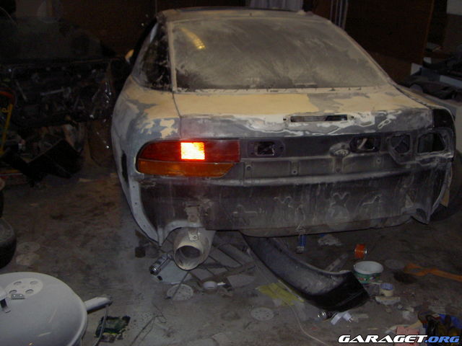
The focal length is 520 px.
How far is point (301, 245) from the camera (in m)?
3.16
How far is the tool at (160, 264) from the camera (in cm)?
290.9
